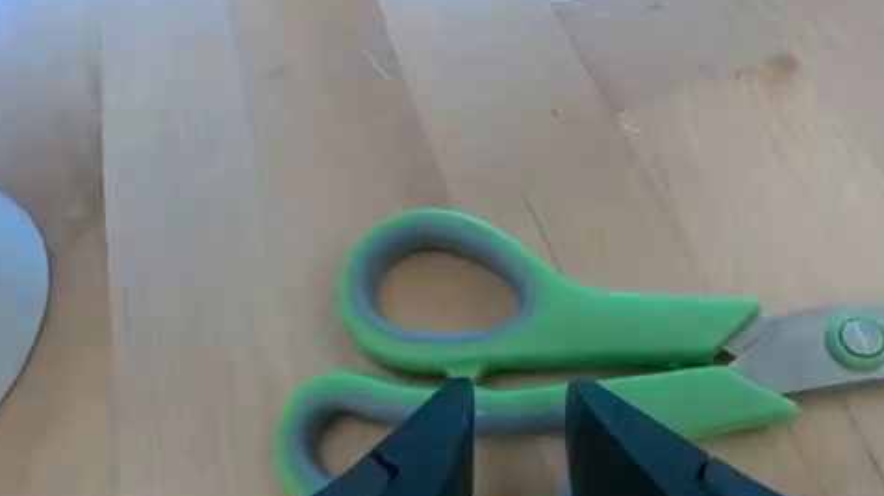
Query: Verify: TCP axis passes within 3 cm of the scissors at pixel <727, 358>. Answer yes or no.
Result: No.
Query: If I'm looking through this camera, how far away is the scissors at pixel <727, 358>? I need it in cm.
Result: Roughly 12.0 cm.
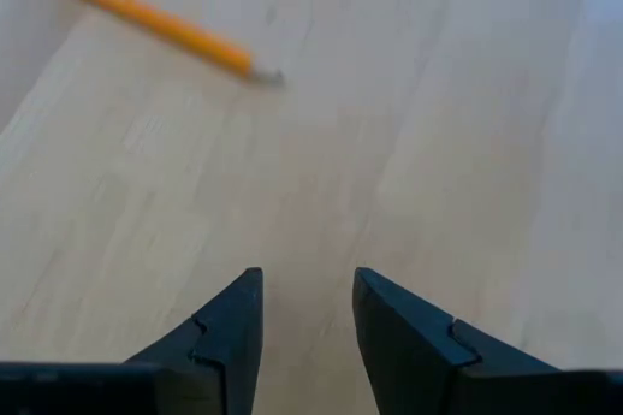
Query: If I'm looking through this camera, how far away is the orange pencil? I need it in cm.
Result: Roughly 15.9 cm.
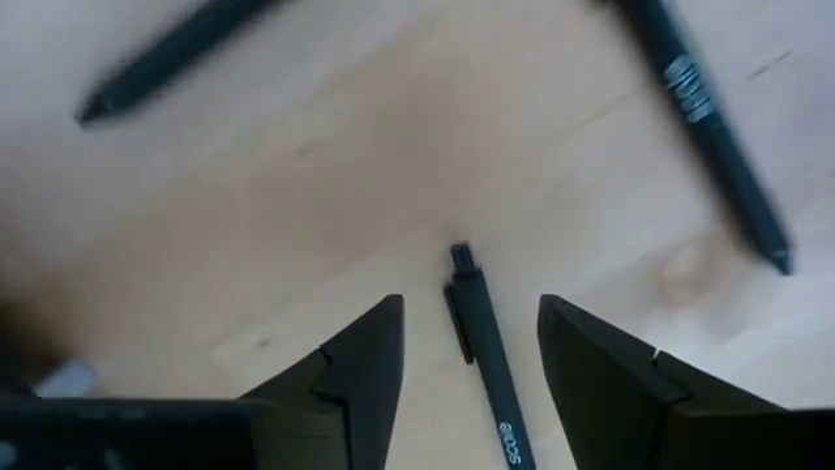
Query: If I'm looking through this camera, how far away is the black pen at pixel <676, 69>? I need it in cm.
Result: Roughly 11.9 cm.
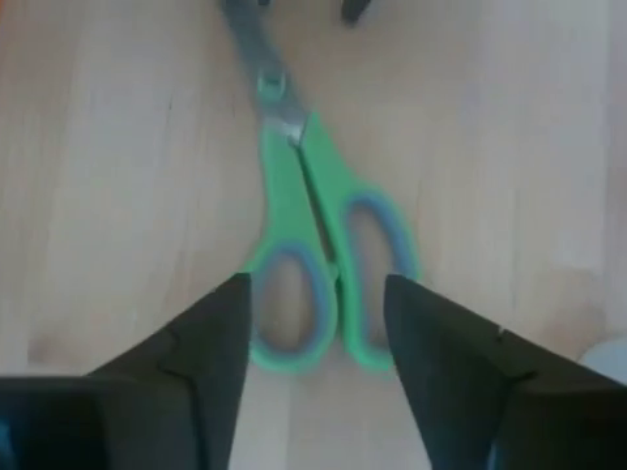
Query: If I'm looking through this camera, how far away is the scissors? I need it in cm.
Result: Roughly 15.8 cm.
